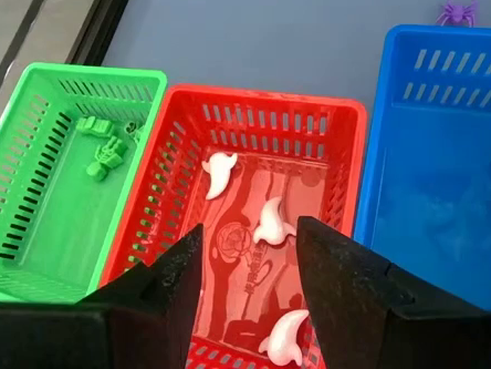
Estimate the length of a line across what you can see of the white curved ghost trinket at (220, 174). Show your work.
Actual span ≈ 2.5 cm
Edge pixels: (218, 153), (223, 189)
Apparent span = √((223 - 218)² + (189 - 153)²) = 36 px
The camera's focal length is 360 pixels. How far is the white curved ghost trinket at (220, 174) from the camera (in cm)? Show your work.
Distance = focal length × actual span / apparent span = 360 × 2.5 / 36 = 25.0 cm
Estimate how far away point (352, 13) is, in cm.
26.8
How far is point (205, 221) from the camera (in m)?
0.235
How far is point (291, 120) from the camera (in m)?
0.204
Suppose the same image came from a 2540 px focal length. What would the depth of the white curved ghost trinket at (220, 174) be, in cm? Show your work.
Distance = focal length × actual span / apparent span = 2540 × 2.5 / 36 = 176.4 cm
